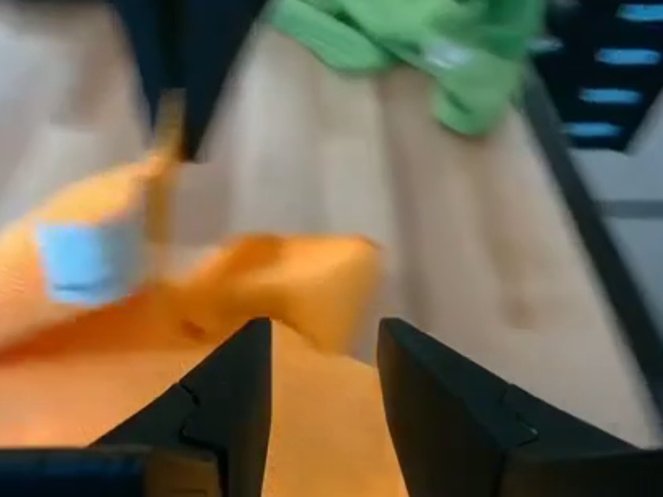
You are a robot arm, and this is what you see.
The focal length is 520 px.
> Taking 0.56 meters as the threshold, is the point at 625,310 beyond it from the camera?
no
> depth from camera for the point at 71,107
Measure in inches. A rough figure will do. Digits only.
14
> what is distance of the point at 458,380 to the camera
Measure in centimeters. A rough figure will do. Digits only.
8
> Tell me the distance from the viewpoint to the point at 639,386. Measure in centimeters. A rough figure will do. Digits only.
23
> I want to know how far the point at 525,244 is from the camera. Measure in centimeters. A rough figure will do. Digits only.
28
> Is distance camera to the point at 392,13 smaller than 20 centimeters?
no
